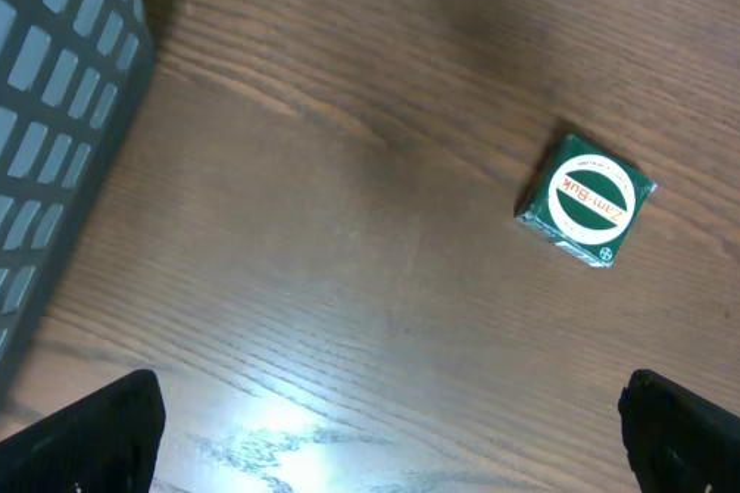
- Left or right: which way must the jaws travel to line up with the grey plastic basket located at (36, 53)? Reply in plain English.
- It's left for the grey plastic basket located at (36, 53).
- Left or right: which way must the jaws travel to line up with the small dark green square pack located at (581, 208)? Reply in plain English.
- It's right for the small dark green square pack located at (581, 208).
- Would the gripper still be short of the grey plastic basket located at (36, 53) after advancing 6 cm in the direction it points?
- yep
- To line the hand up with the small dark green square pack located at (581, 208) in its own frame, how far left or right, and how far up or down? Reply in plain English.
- The alignment correction needed for the small dark green square pack located at (581, 208) in the tool frame is 12.2 cm right and 4.7 cm down.
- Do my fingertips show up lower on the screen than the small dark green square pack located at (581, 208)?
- Yep.
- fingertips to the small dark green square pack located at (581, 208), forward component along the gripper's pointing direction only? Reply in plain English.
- Approximately 20.3 cm.
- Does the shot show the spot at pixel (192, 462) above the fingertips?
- Nope.
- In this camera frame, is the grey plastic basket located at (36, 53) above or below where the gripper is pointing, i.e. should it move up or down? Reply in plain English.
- Up, in the image.
